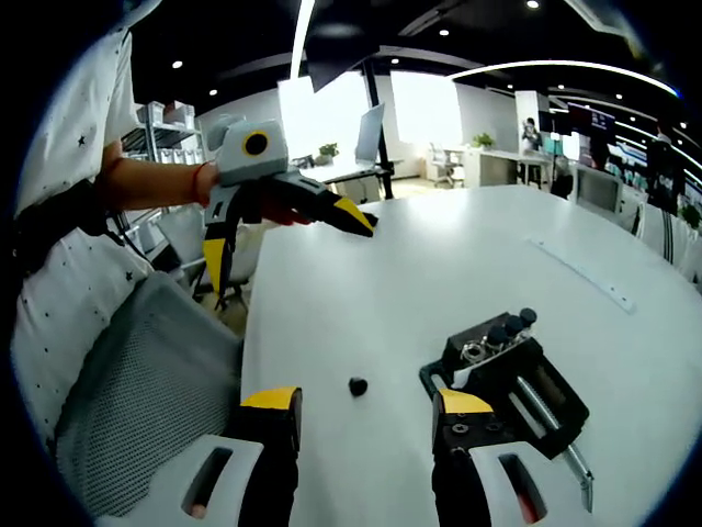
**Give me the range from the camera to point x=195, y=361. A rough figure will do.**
Somewhere near 0.22 metres.

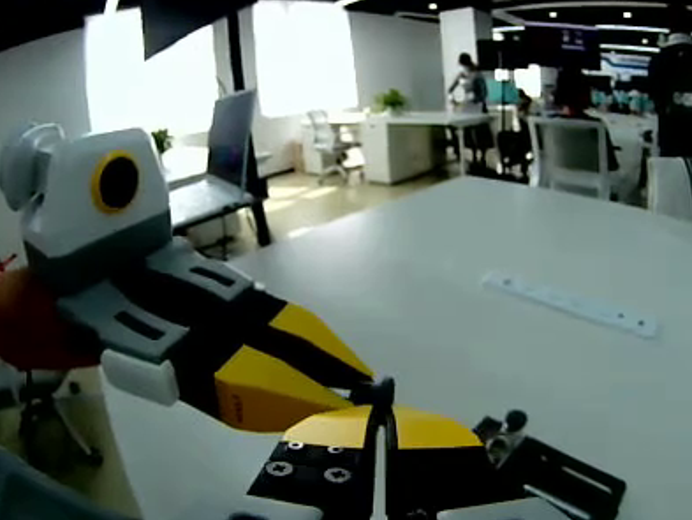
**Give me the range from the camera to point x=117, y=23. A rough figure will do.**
Somewhere near 2.91 metres.

